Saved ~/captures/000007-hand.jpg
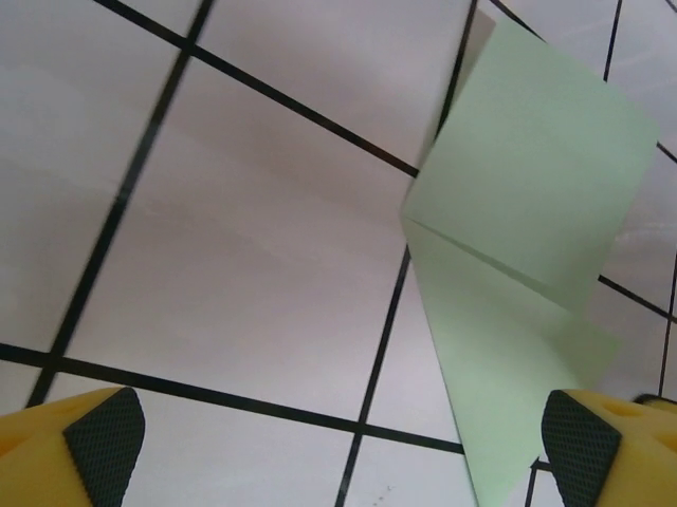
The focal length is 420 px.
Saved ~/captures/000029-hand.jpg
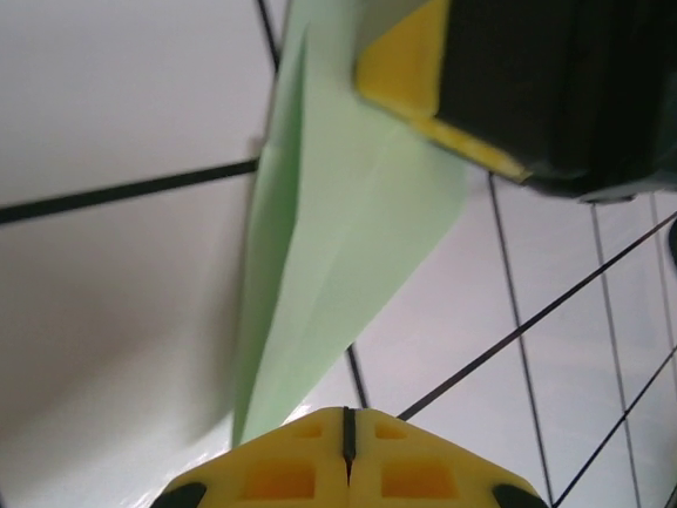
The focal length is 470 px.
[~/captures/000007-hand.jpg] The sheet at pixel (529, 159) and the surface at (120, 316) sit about 0.187 m from each other.
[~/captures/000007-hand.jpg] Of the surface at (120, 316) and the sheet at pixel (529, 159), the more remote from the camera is the sheet at pixel (529, 159).
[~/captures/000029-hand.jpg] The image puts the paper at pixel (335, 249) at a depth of 0.154 m.
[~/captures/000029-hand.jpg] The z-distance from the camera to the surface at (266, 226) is 0.138 m.
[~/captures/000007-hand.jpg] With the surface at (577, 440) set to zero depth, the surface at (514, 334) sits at 0.109 m.
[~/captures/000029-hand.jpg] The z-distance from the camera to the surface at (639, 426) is 0.311 m.
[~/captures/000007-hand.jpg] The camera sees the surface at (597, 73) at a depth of 0.231 m.
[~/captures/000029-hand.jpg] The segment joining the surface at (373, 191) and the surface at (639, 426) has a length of 0.281 m.
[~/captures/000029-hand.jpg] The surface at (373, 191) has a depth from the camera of 0.165 m.
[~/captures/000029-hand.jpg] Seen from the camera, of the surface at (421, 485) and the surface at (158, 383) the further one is the surface at (158, 383).
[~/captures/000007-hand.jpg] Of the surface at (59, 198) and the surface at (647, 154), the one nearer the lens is the surface at (59, 198).
